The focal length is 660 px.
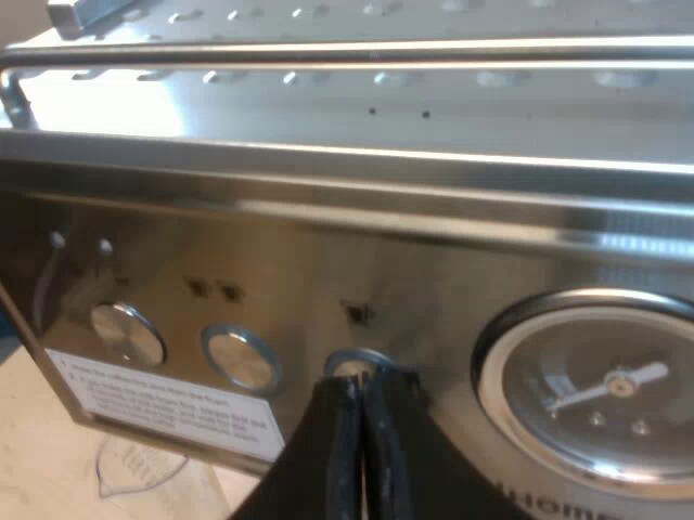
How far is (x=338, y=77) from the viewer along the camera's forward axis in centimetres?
11.9

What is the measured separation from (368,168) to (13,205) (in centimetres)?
8.2

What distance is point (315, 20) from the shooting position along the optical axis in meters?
0.152

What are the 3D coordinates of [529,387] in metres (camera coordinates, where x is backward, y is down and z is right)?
(-0.113, 0.020, 0.029)

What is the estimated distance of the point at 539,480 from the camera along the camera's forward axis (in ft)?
0.408

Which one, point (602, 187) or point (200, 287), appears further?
point (200, 287)

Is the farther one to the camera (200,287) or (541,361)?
(200,287)

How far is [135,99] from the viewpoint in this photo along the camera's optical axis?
0.127 metres

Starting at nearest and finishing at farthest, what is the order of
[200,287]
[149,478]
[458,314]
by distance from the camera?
[458,314] < [200,287] < [149,478]

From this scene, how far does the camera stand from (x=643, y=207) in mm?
83

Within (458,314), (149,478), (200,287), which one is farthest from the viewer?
(149,478)

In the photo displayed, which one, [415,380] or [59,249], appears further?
[59,249]

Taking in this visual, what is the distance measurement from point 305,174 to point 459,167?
0.080ft

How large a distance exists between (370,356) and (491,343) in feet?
0.080

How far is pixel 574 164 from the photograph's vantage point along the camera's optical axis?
86 mm

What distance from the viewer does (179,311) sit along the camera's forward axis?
5.40 inches

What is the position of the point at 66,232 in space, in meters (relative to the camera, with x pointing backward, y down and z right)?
(-0.136, -0.008, -0.059)

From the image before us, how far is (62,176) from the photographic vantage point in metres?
0.126

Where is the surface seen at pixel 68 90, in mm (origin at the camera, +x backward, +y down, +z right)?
(-135, -37, -58)

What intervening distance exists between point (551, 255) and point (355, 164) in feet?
0.102

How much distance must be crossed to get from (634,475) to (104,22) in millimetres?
167

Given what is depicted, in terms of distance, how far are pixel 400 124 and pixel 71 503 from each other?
1.460 ft

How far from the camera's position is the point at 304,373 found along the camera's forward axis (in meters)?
0.133
